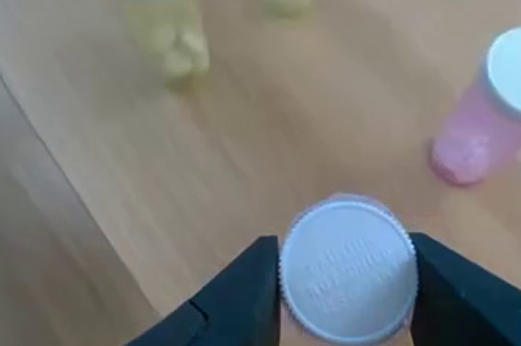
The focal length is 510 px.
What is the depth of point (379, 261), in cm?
9.2
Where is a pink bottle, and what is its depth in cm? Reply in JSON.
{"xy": [509, 106], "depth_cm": 12.3}
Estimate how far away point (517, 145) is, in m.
0.14
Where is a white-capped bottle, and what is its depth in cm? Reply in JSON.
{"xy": [348, 271], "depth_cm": 9.1}
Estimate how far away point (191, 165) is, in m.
0.18
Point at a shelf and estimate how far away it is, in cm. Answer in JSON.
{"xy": [74, 184], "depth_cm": 17.4}
